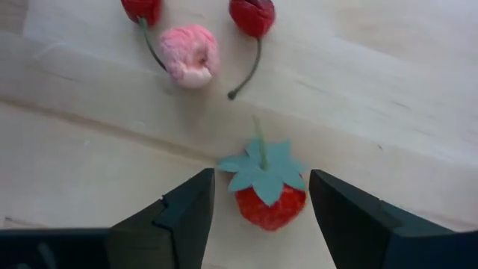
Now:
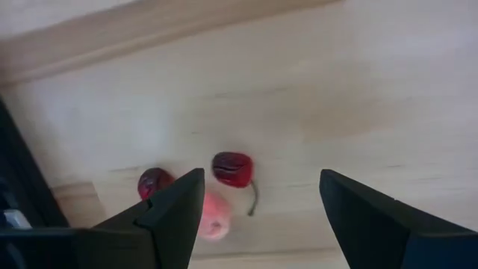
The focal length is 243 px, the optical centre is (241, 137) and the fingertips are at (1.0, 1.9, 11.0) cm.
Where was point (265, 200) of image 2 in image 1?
[256, 86]
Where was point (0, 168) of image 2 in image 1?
out of view
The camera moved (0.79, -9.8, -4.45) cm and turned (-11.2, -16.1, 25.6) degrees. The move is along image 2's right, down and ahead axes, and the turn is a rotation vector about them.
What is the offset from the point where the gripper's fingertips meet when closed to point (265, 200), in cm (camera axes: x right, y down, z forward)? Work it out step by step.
Match in image 1: (256, 86)
Lens distortion: small
Corrected for the turn = (256, 86) rotated by (11.2, 16.1, -25.6) degrees = (290, 13)
Shift in y = 13 - 200 = -187 px
Pixels from centre = 13 - 137 = -124 px
Depth = (focal length * move down - pixels from centre * move ahead) / shift = (243 * (-9.8) - (-124) * (-4.45)) / (-187) = (-2381.4 - 551.8) / (-187) = -2933.2 / (-187) = 15.7 cm
Right of the camera = (x - centre x) * depth / focal length = (265 - 241) * 15.7 / 243 = 1.6 cm
Down from the camera = (y - centre y) * depth / focal length = (200 - 137) * 15.7 / 243 = 4.1 cm
Offset = (right, down, depth) - fingertips = (1.6, 4.1, 15.7) - (1.0, 1.9, 11.0) = (0.6, 2.2, 4.7) cm
Between the fingers? no
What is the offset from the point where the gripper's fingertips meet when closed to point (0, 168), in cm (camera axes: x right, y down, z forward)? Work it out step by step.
Match in image 1: out of view, so can't triangulate
Depth by eye ≈ 14.7 cm
Right of the camera ≈ -14.8 cm
Down from the camera ≈ 1.9 cm
Offset = (right, down, depth) - fingertips = (-14.8, 1.9, 14.7) - (1.0, 1.9, 11.0) = (-15.8, 0.0, 3.7) cm
Between the fingers? no
